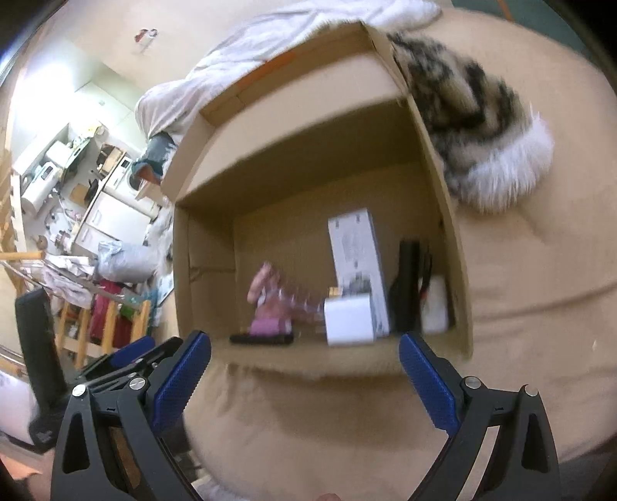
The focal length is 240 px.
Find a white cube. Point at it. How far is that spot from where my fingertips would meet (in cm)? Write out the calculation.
Where the fingertips would meet: pixel (308, 332), depth ≈ 12.9 cm
White cube: pixel (349, 320), depth ≈ 19.8 cm
Forward = object depth - fingertip depth = 19.8 - 12.9 = 6.9 cm
Right of the fingertips ≈ 3.5 cm
Down from the fingertips ≈ 0.9 cm
Straight-line distance = √(forward² + right² + down²) = √(6.9² + 3.5² + 0.9²) = 7.8 cm
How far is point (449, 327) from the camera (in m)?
0.179
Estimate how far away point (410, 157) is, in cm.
21.1
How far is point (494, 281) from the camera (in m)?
0.174
